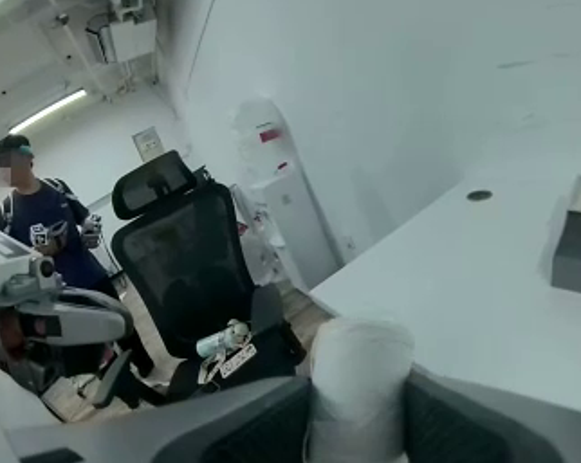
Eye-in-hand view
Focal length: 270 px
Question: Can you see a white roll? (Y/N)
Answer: Y

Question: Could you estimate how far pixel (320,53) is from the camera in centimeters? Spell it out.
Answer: one hundred four centimetres

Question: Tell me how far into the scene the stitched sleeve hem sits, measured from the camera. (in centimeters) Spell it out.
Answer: can't see any stitched sleeve hem

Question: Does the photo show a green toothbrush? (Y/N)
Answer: N

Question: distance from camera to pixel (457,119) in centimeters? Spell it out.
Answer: sixty-six centimetres

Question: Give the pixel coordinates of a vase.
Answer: not visible

